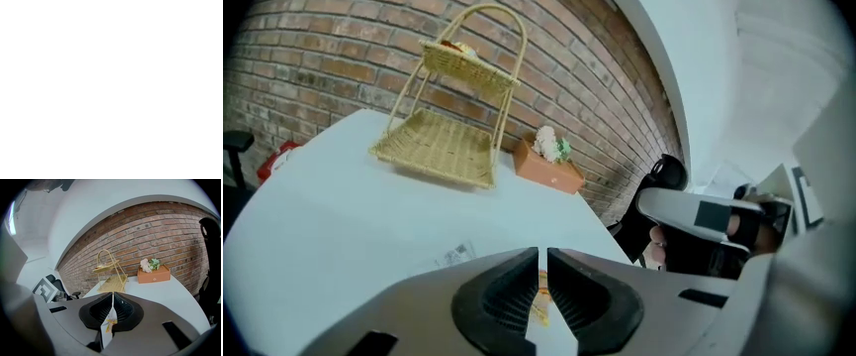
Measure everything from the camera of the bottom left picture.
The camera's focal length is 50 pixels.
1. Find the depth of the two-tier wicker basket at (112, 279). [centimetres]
around 57.6 cm
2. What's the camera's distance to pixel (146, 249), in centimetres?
around 41.6 cm
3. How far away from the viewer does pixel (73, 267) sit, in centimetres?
around 93.8 cm
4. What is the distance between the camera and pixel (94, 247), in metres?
around 0.615 m
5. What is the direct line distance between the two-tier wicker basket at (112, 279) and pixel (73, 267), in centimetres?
around 89.1 cm
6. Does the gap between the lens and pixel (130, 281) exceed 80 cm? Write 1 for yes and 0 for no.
0
